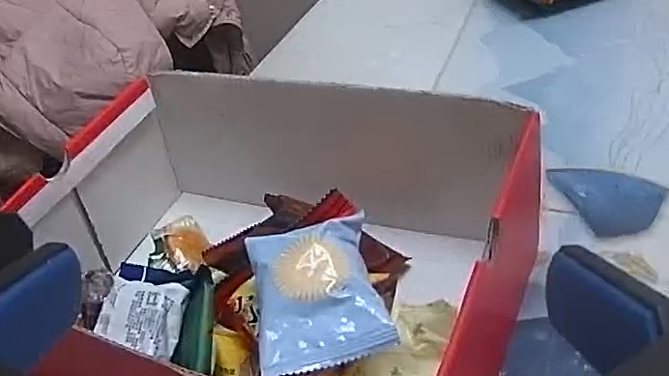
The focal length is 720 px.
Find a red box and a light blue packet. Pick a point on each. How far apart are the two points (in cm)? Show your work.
Red box: at (441, 177), depth ≈ 44.6 cm
Light blue packet: at (323, 312), depth ≈ 30.6 cm
Difference in the image plane ≈ 8.6 cm
Depth difference = 44.6 − 30.6 = 14.0 cm
Distance = √(difference in the image plane² + depth difference²) = √(8.6² + 14.0²) = 16.4 cm
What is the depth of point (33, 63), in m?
1.051
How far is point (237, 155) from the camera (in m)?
0.513
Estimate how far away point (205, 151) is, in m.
0.525
